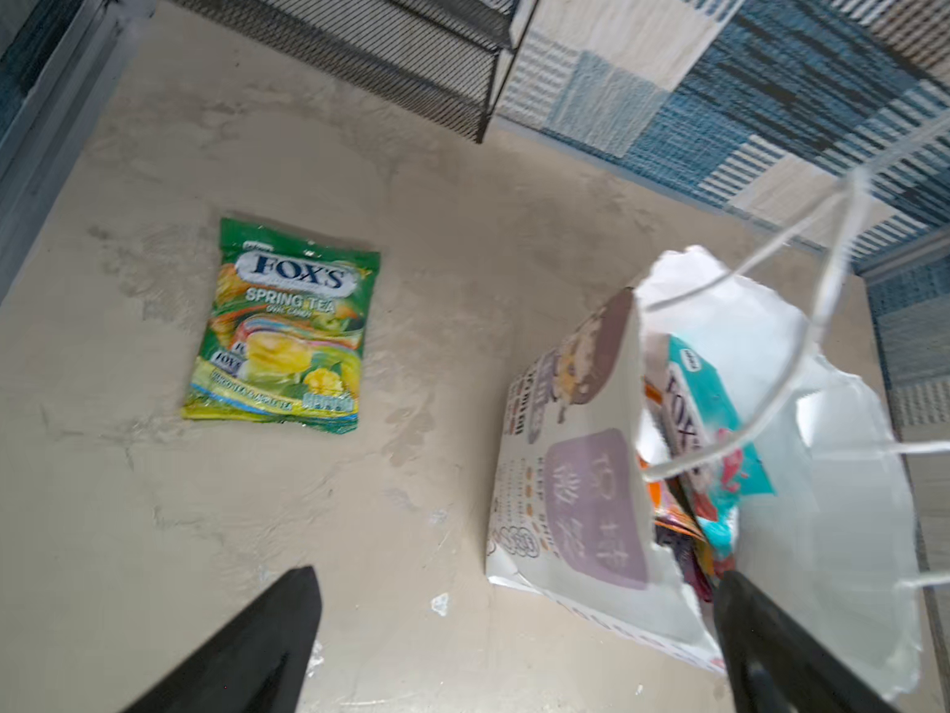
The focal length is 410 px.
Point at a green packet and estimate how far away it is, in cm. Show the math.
Position in the image: (276, 367)
Opposite edges: (268, 421), (305, 240)
Size in the image = sqrt((305 - 268)^2 + (421 - 240)^2) = 185 px
Actual size: about 16.3 cm
Distance from the camera = focal length * actual size / size in the image = 410 * 16.3 / 185 = 36.1 cm
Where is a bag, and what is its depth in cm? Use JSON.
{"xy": [826, 536], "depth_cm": 27.0}
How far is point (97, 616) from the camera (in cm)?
29.2
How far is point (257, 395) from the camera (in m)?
0.34
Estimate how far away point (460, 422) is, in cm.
42.2
